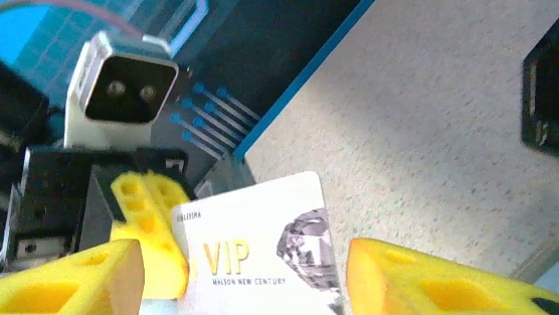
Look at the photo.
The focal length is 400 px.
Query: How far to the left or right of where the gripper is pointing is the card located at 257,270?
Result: 0.5 cm to the right.
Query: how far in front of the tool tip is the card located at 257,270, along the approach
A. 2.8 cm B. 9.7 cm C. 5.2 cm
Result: A.
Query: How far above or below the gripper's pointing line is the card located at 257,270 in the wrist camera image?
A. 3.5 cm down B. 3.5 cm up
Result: A.
